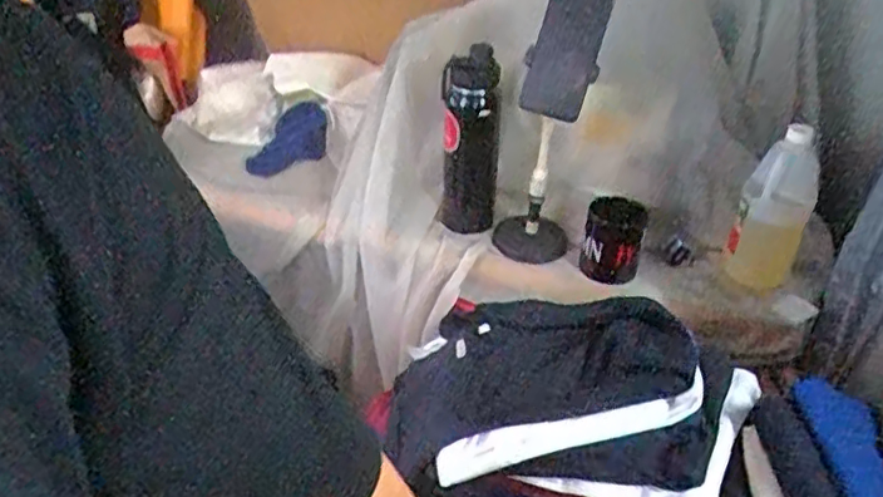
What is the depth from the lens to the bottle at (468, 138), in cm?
105.3
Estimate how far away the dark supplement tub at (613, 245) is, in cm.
103.3
